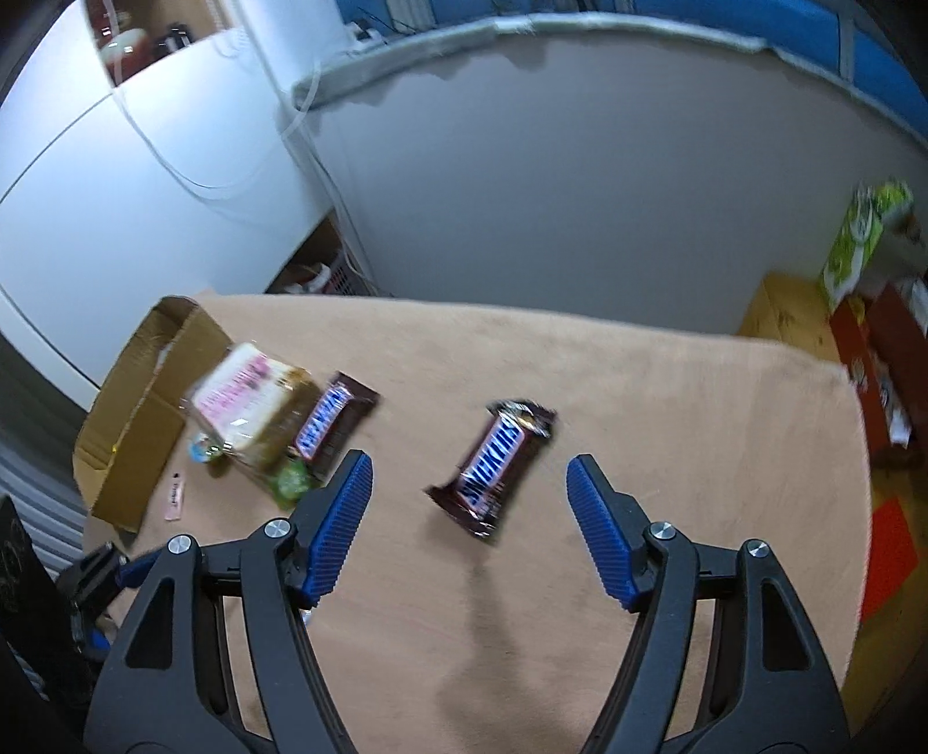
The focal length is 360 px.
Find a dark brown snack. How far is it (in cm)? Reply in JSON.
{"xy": [520, 428], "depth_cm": 19.3}
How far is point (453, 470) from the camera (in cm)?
20.6
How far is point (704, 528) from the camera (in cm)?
14.9
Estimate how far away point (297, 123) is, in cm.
55.4
